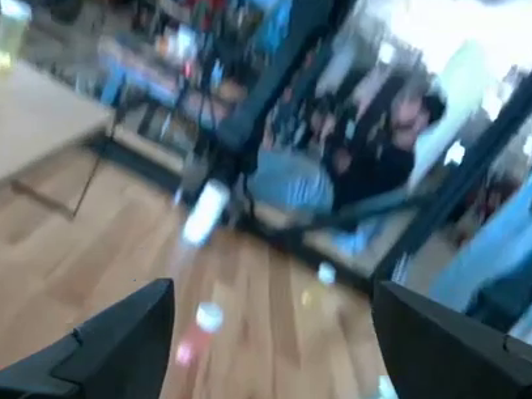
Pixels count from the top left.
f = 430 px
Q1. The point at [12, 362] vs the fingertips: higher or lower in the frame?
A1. In the frame, the point at [12, 362] appears lower than the fingertips.

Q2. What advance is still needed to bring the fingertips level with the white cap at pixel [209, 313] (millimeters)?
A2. Roughly 264 millimeters ahead of the tips.

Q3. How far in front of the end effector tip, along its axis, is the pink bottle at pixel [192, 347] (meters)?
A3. Around 0.286 meters to go.

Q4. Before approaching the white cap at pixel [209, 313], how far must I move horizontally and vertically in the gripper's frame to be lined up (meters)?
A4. To line the gripper up with the white cap at pixel [209, 313] in its own frame, it should move 0.044 meters to the left and 0.165 meters down.

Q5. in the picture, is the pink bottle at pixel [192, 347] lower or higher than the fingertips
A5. In the picture, the pink bottle at pixel [192, 347] appears lower than the fingertips.

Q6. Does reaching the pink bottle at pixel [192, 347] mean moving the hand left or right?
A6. Hmm, left.

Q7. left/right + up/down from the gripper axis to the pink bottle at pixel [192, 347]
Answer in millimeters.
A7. The sideways and vertical offset from the gripper's axis to the pink bottle at pixel [192, 347] is 66 millimeters to the left and 220 millimeters down.

